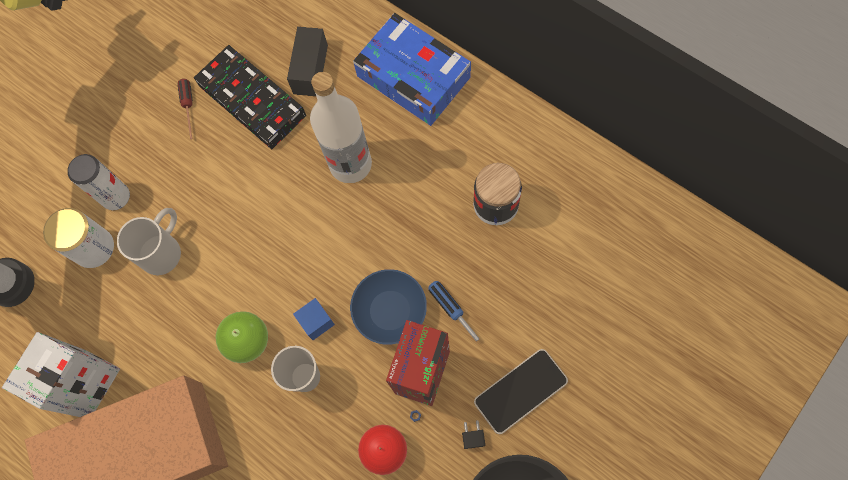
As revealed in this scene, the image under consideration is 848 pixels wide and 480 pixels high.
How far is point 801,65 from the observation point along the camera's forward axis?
2466mm

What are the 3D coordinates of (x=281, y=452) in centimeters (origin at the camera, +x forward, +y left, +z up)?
(130.7, 22.7, -33.9)

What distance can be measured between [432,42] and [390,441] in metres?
0.69

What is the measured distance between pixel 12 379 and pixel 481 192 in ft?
2.47

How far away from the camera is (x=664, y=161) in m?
1.39

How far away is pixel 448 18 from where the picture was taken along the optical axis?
146.4 cm

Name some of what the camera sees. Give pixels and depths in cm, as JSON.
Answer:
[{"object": "phone", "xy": [520, 391], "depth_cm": 130.9}]

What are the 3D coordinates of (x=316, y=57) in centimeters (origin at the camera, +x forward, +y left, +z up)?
(145.0, 19.0, 32.3)

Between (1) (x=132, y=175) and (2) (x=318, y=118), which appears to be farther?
(1) (x=132, y=175)

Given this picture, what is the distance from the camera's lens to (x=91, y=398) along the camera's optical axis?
4.296 ft

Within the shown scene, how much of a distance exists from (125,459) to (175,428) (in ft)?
0.28

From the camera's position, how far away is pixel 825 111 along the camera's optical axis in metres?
2.42

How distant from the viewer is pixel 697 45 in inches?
98.51

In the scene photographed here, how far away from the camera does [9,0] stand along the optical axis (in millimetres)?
1226

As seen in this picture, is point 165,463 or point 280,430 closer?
point 165,463

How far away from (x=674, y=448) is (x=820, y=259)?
1.278 feet

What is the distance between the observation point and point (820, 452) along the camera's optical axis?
84.09 inches

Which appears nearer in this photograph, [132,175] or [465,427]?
[465,427]
